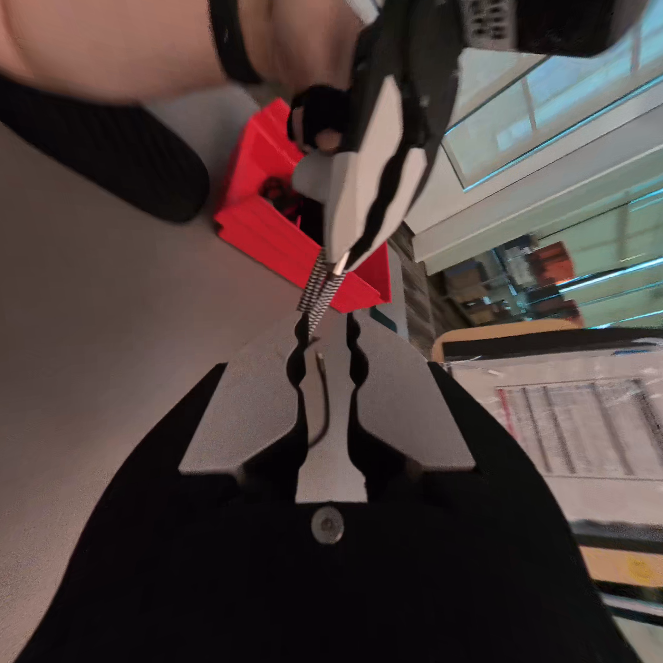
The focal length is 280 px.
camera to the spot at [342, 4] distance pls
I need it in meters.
0.161 meters
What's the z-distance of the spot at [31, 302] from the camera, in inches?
8.7 inches
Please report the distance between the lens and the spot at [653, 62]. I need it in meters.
2.176 meters
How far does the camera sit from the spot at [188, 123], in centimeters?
39.5 centimeters
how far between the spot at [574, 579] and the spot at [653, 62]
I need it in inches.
153.9 inches
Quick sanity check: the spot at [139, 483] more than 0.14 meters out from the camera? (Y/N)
N
